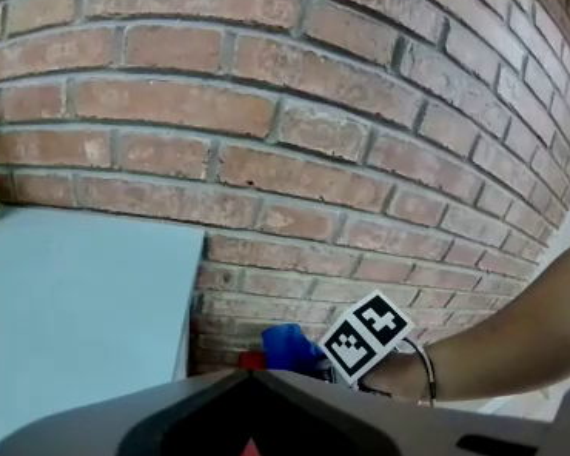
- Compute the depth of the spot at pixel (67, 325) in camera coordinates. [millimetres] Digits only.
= 121
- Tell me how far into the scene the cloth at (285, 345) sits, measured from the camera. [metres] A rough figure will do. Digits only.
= 0.37
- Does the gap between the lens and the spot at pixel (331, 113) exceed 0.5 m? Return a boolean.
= false
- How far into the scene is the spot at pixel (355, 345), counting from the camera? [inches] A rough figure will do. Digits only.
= 9
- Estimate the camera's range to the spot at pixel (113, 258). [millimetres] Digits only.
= 199
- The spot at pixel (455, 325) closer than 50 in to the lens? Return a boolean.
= true
